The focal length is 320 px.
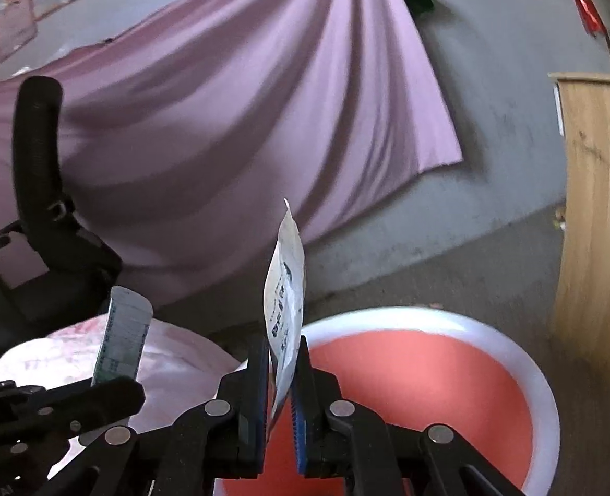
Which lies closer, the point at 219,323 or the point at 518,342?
the point at 518,342

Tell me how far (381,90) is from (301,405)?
112.6 centimetres

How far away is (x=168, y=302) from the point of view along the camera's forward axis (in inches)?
41.08

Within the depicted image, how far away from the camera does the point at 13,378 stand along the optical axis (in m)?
0.251

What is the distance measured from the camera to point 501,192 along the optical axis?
134.3cm

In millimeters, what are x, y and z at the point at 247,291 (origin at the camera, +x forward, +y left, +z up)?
(1177, 215, -162)

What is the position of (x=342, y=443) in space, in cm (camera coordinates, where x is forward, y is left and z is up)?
(7.0, -1.1, -4.9)

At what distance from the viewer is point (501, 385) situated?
0.742 feet

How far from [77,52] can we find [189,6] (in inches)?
15.81

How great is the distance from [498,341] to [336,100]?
36.47 inches

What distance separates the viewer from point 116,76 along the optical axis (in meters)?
0.776

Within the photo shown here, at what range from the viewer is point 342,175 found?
1080mm

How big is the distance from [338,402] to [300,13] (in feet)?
3.777

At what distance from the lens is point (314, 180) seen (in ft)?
3.420

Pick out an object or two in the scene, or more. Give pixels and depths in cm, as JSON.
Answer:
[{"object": "white printed pouch", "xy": [286, 299], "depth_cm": 9.9}]

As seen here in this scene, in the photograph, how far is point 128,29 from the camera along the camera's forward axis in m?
0.747

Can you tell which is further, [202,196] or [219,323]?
[219,323]

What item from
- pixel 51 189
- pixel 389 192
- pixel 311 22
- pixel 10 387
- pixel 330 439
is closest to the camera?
pixel 330 439
